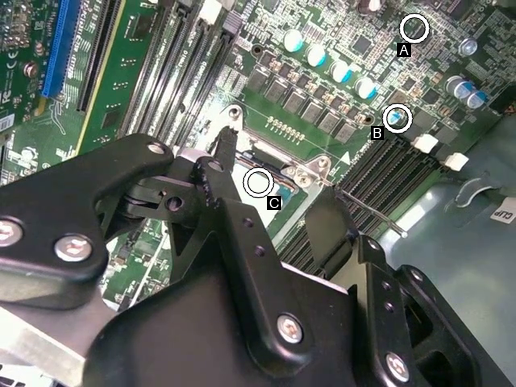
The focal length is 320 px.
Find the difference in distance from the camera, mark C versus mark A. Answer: Around 40 mm deeper.
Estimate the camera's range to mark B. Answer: Looks like 154 mm.
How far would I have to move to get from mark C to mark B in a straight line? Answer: The distance is about 78 mm.
